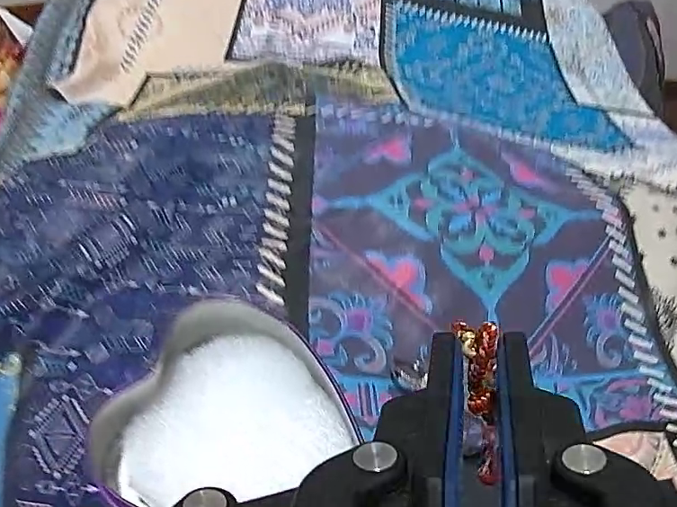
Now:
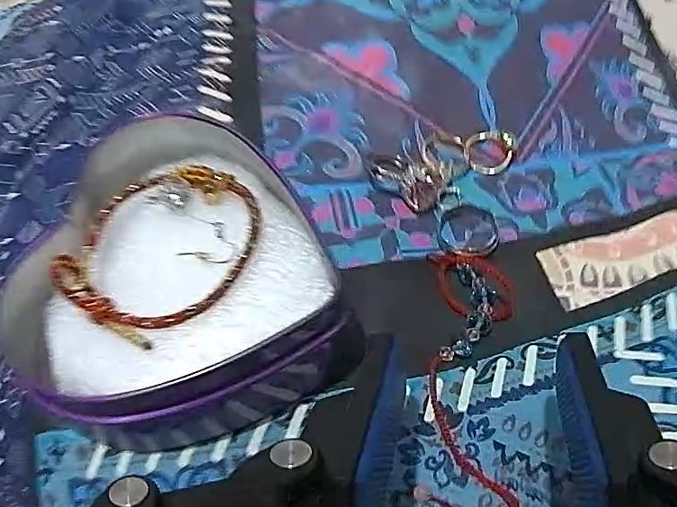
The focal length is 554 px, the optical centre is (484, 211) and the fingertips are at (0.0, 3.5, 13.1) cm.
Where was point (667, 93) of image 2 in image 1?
[645, 325]
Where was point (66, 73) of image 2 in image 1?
[138, 214]
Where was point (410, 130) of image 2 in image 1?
[428, 340]
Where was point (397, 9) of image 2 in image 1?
[431, 229]
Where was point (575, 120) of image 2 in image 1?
[564, 346]
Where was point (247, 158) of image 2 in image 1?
[297, 346]
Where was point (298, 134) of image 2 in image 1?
[338, 328]
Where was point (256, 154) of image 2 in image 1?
[303, 343]
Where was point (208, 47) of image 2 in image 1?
[267, 228]
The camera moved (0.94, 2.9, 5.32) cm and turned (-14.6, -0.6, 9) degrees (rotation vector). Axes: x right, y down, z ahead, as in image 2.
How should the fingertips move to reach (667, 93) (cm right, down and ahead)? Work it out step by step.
In image 1: (645, 325)
Lens distortion: too large to triangulate
Depth by eye ~ 25.9 cm
Right of the camera ~ 9.1 cm
Down from the camera ~ -5.8 cm
From the fingertips = (right, down, depth) - fingertips = (9.1, -5.8, 25.9) - (0.0, 3.5, 13.1) = (9.1, -9.3, 12.8) cm
Between the fingers? no
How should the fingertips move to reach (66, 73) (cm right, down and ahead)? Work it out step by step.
In image 1: (138, 214)
Lens distortion: too large to triangulate
Depth by eye ~ 19.1 cm
Right of the camera ~ -18.8 cm
Down from the camera ~ -6.2 cm
From the fingertips = (right, down, depth) - fingertips = (-18.8, -6.2, 19.1) - (0.0, 3.5, 13.1) = (-18.8, -9.7, 6.0) cm
Between the fingers? no
